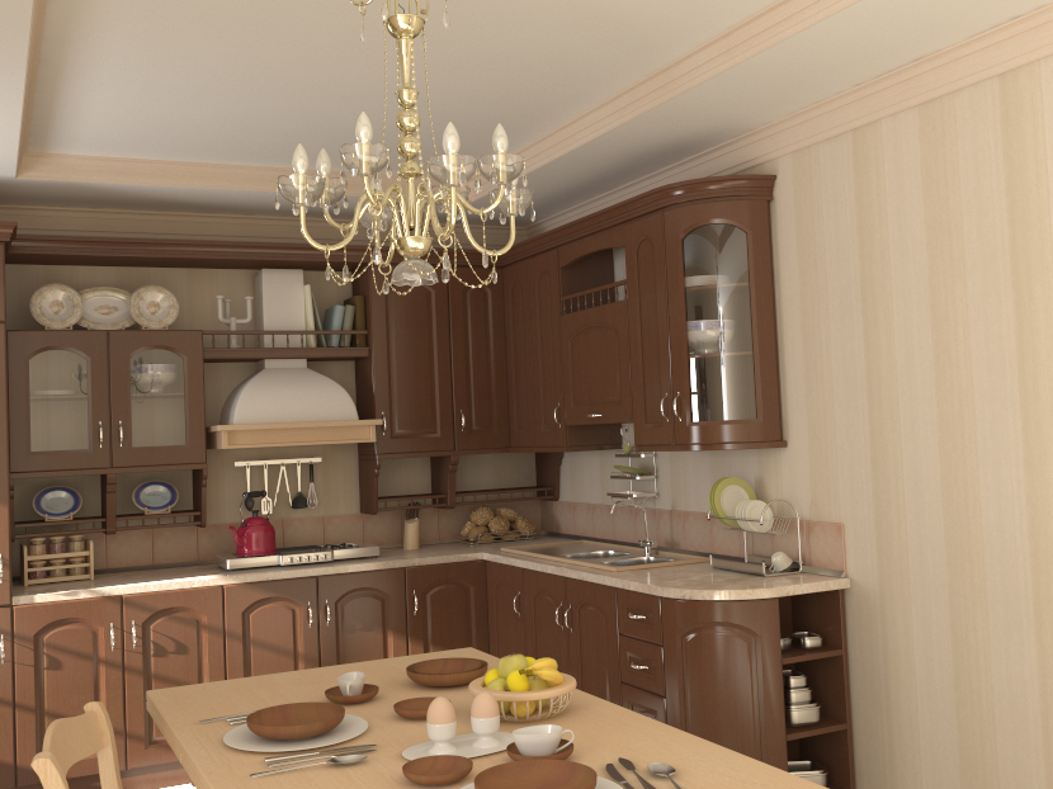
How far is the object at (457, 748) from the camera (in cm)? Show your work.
Edge pixels: (404, 750), (509, 743)
Physical span ≈ 20.7 cm
Span in pixels = √((509 - 404)² + (750 - 743)²) = 105 px
Focal length ≈ 1130 px
Depth = focal length × physical span / span in pixels = 1130 × 20.7 / 105 = 222.8 cm
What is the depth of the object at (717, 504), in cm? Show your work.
Edge pixels: (726, 477), (724, 525)
Physical span ≈ 18.4 cm
Span in pixels = √((726 - 724)² + (525 - 477)²) = 48 px
Depth = focal length × physical span / span in pixels = 1130 × 18.4 / 48 = 433.2 cm
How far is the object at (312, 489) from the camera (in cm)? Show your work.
Edge pixels: (309, 463), (314, 508)
Physical span ≈ 22.3 cm
Span in pixels = √((314 - 309)² + (508 - 463)²) = 45 px
Depth = focal length × physical span / span in pixels = 1130 × 22.3 / 45 = 560.0 cm
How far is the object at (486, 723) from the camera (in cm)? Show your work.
Edge pixels: (485, 691), (485, 747)
Physical span ≈ 10.9 cm
Span in pixels = 747 - 691 = 56 px
Depth = focal length × physical span / span in pixels = 1130 × 10.9 / 56 = 219.9 cm
